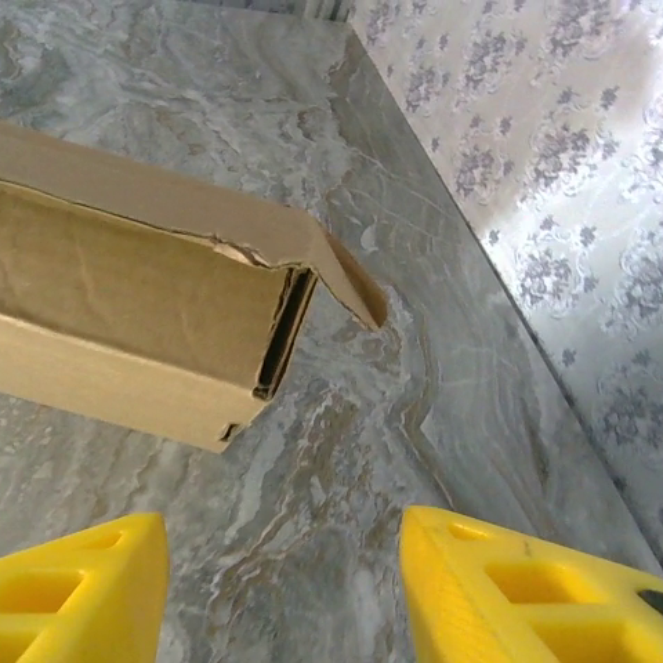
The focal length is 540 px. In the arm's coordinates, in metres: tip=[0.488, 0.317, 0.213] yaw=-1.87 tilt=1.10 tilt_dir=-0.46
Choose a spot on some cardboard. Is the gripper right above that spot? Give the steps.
Cardboard: at (24, 263)
Going straight down, the gripper lands at: (162, 652)
Gap right in the image ≈ -0.064 m
Gap up in the image ≈ 0.075 m
Image right, in the arm's axes = (cos(yaw), sin(yaw)) = (cos(-1.87), sin(-1.87)) = (-0.295, -0.956)
Image up, in the arm's axes = (-sin(yaw), cos(yaw)) = (0.956, -0.295)
Move = gap right × image right + gap up × image up = -0.064 × (-0.295, -0.956) + 0.075 × (0.956, -0.295) = (0.091, 0.039) m
New position = tip + move = (0.488, 0.317) + (0.091, 0.039) = (0.579, 0.356) m
Length of the move = √(0.091² + 0.039²) = 0.099 m
Lined up (within 0.02 m)? 0.099 ≥ 0.02, so no
